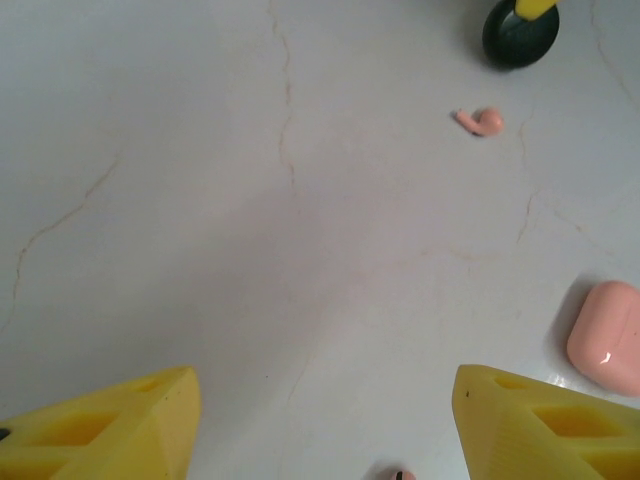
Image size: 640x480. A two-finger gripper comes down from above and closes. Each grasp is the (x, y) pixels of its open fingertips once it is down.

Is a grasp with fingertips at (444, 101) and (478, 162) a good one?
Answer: No

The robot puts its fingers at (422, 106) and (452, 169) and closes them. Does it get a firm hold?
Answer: No

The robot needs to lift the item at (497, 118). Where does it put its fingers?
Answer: [[480, 163], [488, 90]]

